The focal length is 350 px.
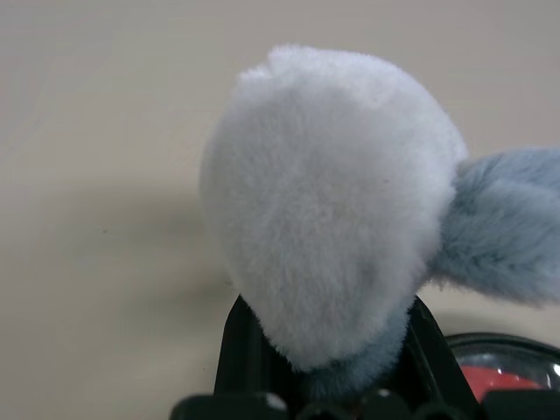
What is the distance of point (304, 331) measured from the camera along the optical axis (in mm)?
61

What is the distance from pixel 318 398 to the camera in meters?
0.06

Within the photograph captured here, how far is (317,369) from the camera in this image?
0.205 feet

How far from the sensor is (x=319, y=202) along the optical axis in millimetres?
61

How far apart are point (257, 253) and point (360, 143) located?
0.089 feet

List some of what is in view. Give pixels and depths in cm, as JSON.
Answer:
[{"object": "soft ball", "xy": [332, 201], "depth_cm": 6.0}]

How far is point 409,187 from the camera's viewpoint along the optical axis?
0.195 ft

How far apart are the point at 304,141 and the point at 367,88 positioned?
16 mm

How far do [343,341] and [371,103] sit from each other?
4.4cm

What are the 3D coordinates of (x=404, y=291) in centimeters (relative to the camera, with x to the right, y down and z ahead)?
(2.2, 1.4, 6.0)

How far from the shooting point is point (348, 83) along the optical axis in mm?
67

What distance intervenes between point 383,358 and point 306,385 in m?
0.01

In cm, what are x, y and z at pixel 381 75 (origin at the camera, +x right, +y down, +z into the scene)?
(2.1, -2.8, 6.9)

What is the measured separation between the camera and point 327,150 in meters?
0.06

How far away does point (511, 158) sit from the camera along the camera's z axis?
0.06 metres
